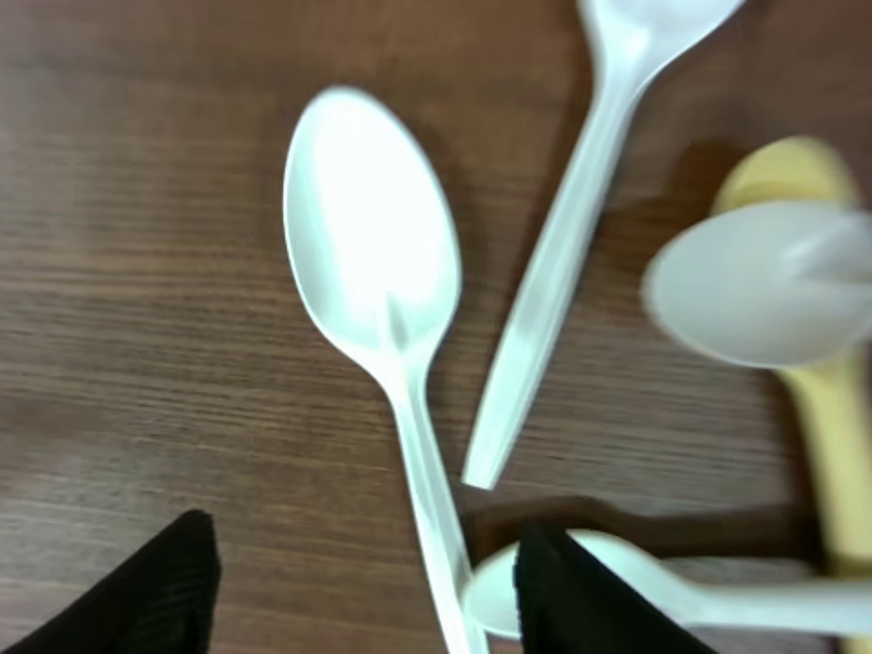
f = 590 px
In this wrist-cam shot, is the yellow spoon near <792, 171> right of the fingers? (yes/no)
Yes.
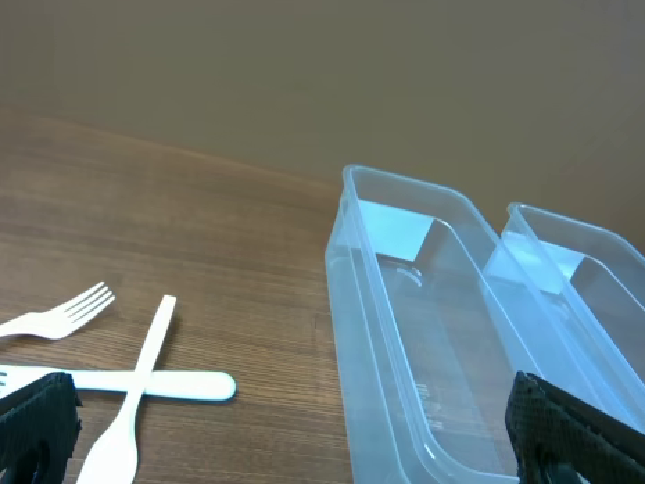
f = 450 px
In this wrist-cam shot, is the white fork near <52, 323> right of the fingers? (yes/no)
No.
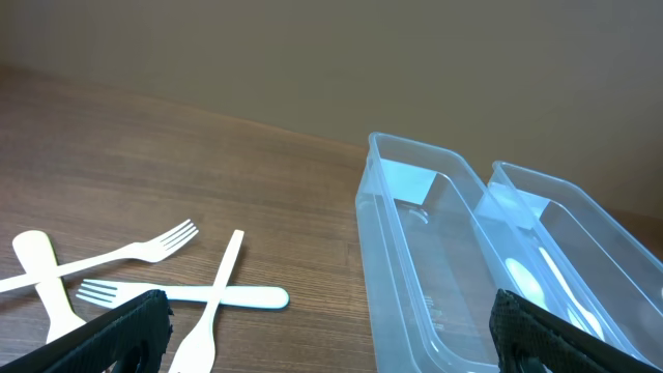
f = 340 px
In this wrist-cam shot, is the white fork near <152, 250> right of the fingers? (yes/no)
No.
